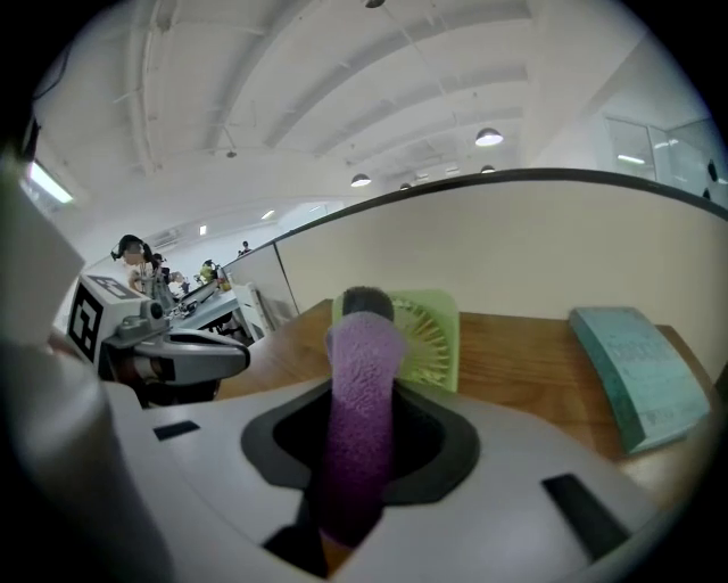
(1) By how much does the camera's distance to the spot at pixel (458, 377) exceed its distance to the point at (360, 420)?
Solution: approximately 5.6 inches
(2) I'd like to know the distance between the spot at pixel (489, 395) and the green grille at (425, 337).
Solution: approximately 5.5 inches
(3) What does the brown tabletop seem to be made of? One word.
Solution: Wood
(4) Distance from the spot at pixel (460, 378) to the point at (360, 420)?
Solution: approximately 8.0 inches
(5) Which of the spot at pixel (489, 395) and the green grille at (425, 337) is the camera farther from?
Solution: the spot at pixel (489, 395)
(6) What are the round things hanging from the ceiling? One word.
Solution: Lamps
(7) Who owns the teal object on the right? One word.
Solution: Unknown
